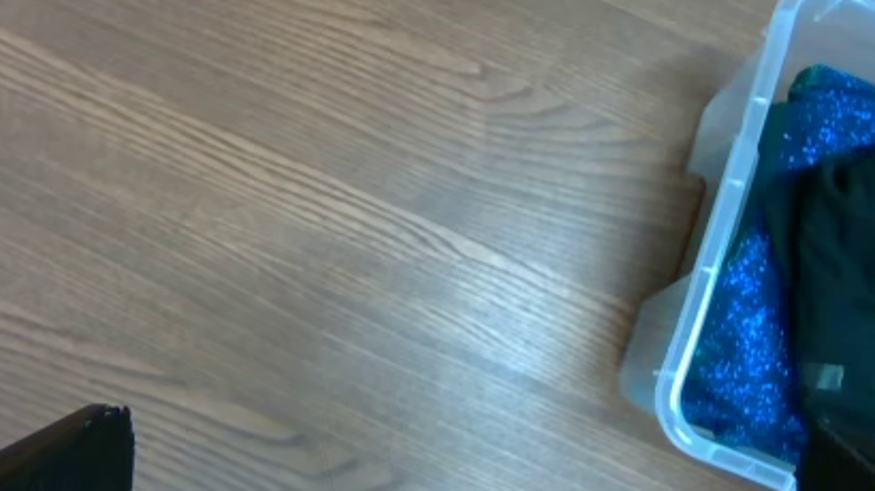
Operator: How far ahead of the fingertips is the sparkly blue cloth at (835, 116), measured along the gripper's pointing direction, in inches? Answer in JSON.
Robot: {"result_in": 12.0}
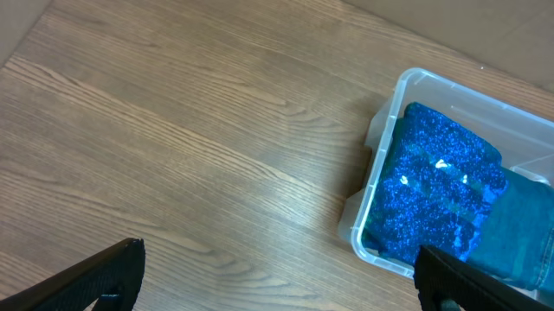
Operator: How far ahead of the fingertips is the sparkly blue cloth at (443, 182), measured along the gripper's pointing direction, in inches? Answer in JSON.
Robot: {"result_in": 9.7}
